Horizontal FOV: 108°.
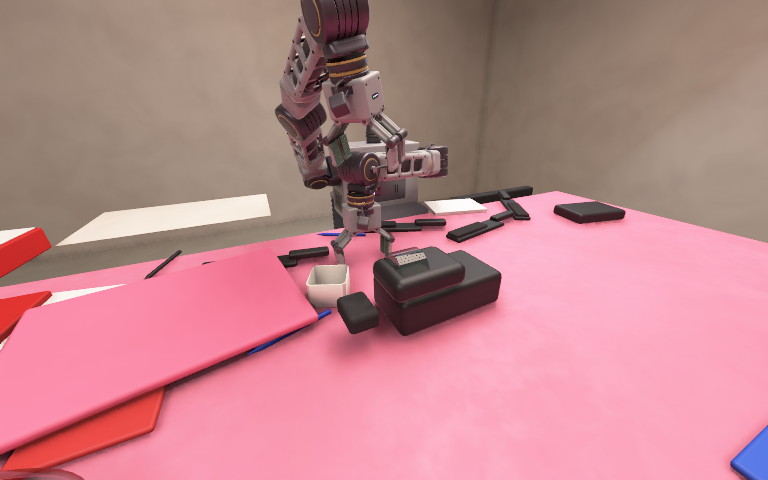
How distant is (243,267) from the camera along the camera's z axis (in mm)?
619

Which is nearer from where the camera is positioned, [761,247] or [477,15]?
[761,247]

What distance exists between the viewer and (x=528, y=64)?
9.621 ft

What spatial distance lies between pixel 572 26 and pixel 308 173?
2939 mm

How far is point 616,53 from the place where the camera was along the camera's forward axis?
2238 millimetres

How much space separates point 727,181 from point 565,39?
1.716 metres

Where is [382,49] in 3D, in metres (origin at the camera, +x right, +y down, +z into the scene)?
(-0.015, -1.936, 2.870)

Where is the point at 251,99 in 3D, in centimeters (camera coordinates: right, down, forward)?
(-121.2, -128.5, 258.3)

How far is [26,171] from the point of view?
2.176 meters

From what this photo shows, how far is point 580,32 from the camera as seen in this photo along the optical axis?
2442mm

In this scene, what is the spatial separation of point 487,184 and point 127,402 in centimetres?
393.6

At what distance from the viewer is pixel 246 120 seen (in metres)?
2.628

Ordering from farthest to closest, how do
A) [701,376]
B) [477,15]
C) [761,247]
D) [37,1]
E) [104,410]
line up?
[477,15] > [37,1] > [761,247] > [701,376] > [104,410]

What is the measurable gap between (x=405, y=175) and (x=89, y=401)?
26.54 inches

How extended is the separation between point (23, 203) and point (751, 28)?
5104 millimetres

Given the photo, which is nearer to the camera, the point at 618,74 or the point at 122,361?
the point at 122,361

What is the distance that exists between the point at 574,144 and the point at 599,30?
88.7cm

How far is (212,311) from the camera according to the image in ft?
1.615

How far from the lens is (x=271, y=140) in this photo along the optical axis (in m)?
2.772

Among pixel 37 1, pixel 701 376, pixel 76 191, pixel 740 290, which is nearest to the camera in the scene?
pixel 701 376

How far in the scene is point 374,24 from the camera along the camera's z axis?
275.8 centimetres

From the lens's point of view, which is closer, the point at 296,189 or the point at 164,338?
the point at 164,338

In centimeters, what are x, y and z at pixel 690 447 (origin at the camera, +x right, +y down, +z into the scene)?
(33.9, 23.0, 31.3)
